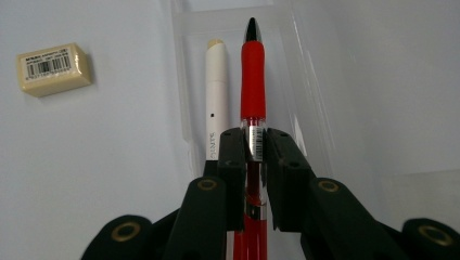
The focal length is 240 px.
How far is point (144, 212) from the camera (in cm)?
12.9
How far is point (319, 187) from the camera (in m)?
0.07
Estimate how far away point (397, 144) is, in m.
0.14
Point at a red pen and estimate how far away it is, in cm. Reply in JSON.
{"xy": [250, 247], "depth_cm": 8.2}
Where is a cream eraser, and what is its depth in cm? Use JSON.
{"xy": [53, 69], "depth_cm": 13.2}
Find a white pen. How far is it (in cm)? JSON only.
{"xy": [217, 125], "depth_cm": 12.8}
